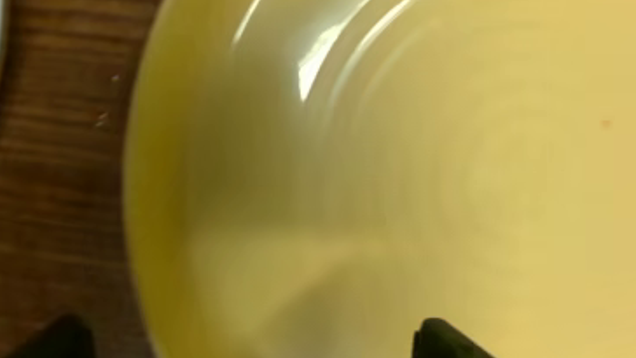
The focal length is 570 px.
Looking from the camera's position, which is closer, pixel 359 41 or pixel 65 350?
pixel 65 350

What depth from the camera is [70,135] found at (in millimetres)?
155

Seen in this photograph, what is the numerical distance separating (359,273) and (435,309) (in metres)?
0.02

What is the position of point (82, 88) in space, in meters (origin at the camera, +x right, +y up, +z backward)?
(-0.067, 0.026, -0.153)

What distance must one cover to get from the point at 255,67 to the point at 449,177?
0.185 ft

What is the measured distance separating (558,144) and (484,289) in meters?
0.04

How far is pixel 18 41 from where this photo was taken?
151 millimetres

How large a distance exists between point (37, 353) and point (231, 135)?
8.2 centimetres

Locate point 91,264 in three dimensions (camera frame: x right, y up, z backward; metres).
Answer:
(-0.066, -0.025, -0.160)

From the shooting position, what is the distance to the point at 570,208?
14.8cm

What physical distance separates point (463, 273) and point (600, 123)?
4.9 centimetres

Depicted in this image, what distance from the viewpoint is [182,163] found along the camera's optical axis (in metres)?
0.15

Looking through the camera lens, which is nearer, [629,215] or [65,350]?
[65,350]

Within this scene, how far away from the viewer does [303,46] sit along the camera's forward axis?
0.14m

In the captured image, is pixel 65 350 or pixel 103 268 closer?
pixel 65 350

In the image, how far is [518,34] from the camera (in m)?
0.14

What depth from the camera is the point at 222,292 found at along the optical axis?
15.2 centimetres

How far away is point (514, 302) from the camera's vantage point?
0.15m

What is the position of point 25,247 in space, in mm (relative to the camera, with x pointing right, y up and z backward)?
(-86, -20, -159)

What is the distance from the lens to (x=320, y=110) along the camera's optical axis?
145 millimetres
